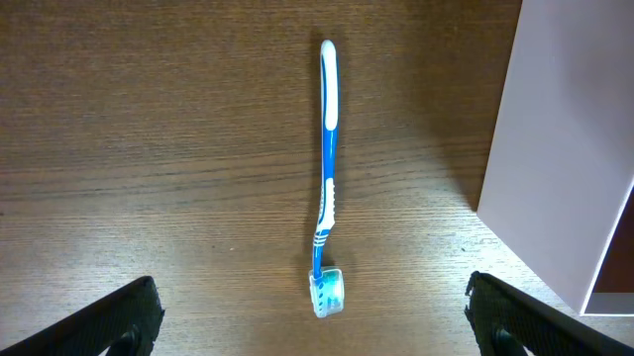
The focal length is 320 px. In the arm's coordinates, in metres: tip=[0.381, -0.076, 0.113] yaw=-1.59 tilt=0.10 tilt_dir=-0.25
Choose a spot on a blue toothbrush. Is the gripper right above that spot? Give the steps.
Blue toothbrush: at (324, 276)
Spot straight below the gripper: (312, 164)
Error right in the image ≈ 0.010 m
Error up in the image ≈ -0.083 m
Image right, in the arm's axes = (cos(yaw), sin(yaw)) = (cos(-1.59), sin(-1.59)) = (-0.019, -1.000)
Image up, in the arm's axes = (-sin(yaw), cos(yaw)) = (1.000, -0.019)
Move = error right × image right + error up × image up = 0.010 × (-0.019, -1.000) + (-0.083) × (1.000, -0.019) = (-0.083, -0.008) m
Target = tip + move = (0.381, -0.076) + (-0.083, -0.008) = (0.298, -0.084) m
Distance to move = √((-0.083)² + (-0.008)²) = 0.083 m
Lined up (within 0.02 m)? 0.083 ≥ 0.02, so no
